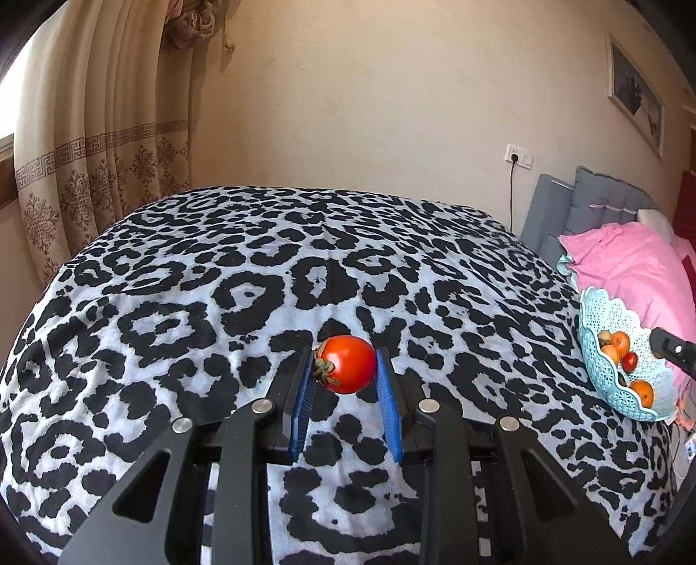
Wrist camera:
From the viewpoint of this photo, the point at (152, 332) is 182 mm away.
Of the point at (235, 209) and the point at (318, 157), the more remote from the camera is the point at (318, 157).
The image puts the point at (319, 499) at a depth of 113 mm.
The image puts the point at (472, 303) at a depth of 272 mm.
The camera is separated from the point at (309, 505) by 110 mm.
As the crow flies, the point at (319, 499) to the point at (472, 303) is 243 mm.
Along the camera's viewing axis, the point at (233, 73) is 780 mm out.
